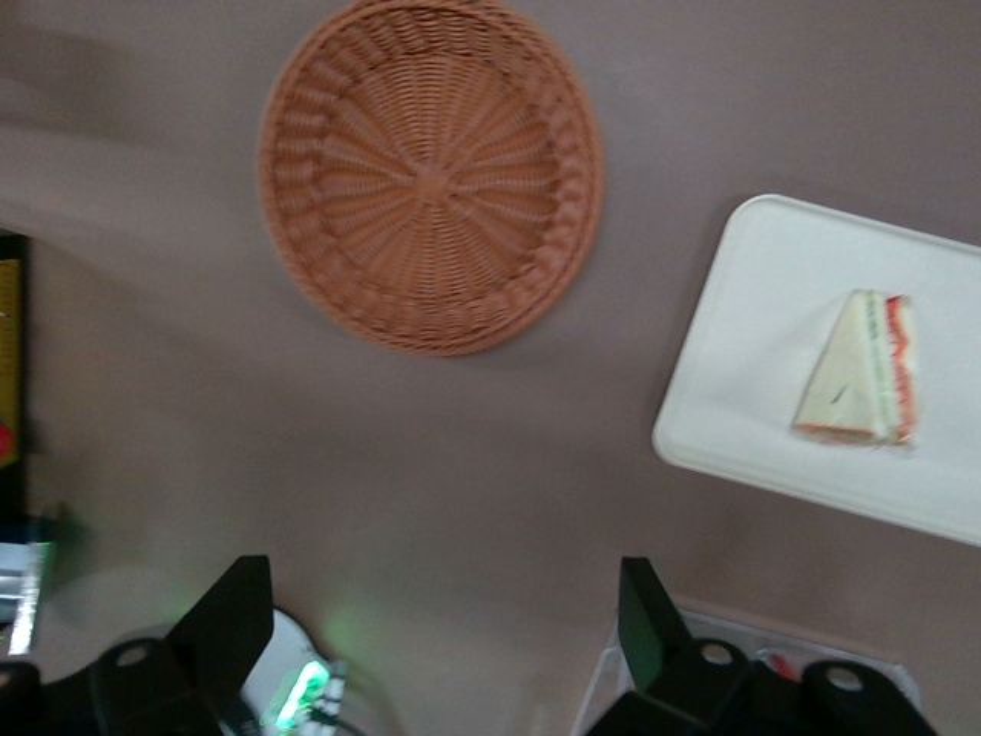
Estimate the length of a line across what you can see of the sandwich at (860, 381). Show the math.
Real span ~ 13.9 cm
Edge pixels: (851, 440), (876, 293)
Span in the image = sqrt((876 - 851)**2 + (440 - 293)**2) = 149 px
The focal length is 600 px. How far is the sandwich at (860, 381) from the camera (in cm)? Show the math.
Distance = focal length * real span / span in the image = 600 * 13.9 / 149 = 56.0 cm
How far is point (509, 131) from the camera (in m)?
0.513
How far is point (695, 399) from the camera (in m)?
0.578
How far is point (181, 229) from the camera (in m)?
0.582
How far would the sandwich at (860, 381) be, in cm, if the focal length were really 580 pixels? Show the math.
Distance = focal length * real span / span in the image = 580 * 13.9 / 149 = 54.1 cm
